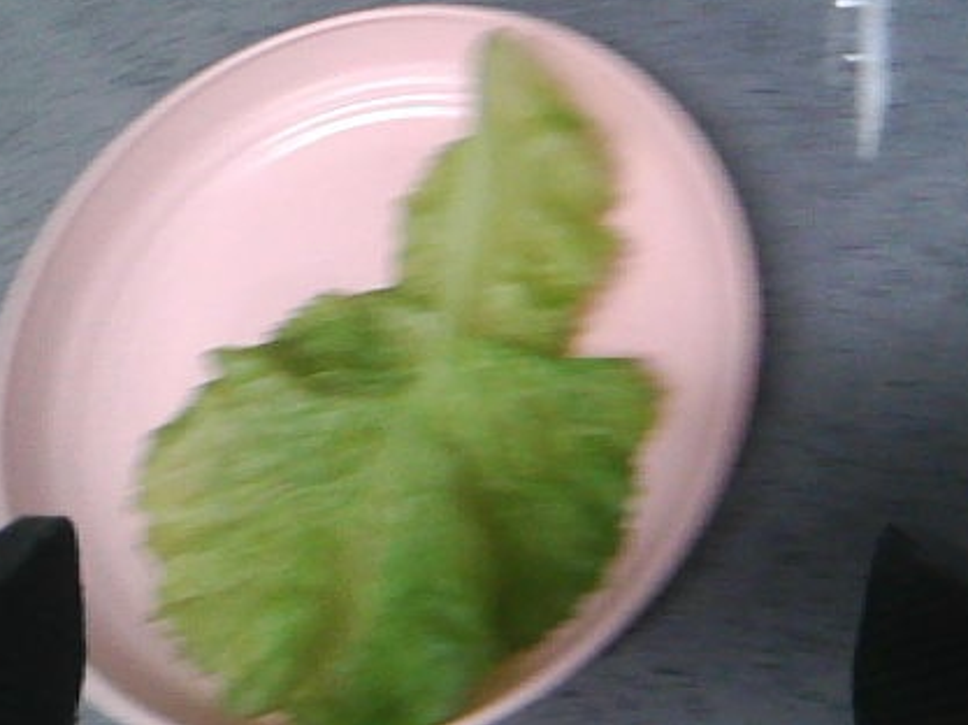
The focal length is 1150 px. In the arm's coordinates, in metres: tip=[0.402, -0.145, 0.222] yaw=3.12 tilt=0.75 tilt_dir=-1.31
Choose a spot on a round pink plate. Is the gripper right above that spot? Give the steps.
Round pink plate: pixel (203, 238)
Going straight down, the gripper lands at: (642, 686)
Gap right in the image ≈ -0.124 m
Gap up in the image ≈ 0.125 m
Image right, in the arm's axes = (cos(yaw), sin(yaw)) = (cos(3.12), sin(3.12)) = (-1.000, 0.022)
Image up, in the arm's axes = (-sin(yaw), cos(yaw)) = (-0.022, -1.000)
Move = gap right · image right + gap up · image up = -0.124 · (-1.000, 0.022) + 0.125 · (-0.022, -1.000) = (0.121, -0.128) m
Target = tip + move = (0.402, -0.145) + (0.121, -0.128) = (0.523, -0.273) m
Length of the move = √(0.121² + (-0.128)²) = 0.176 m
Lined up (within 0.02 m)? 0.176 ≥ 0.02, so no
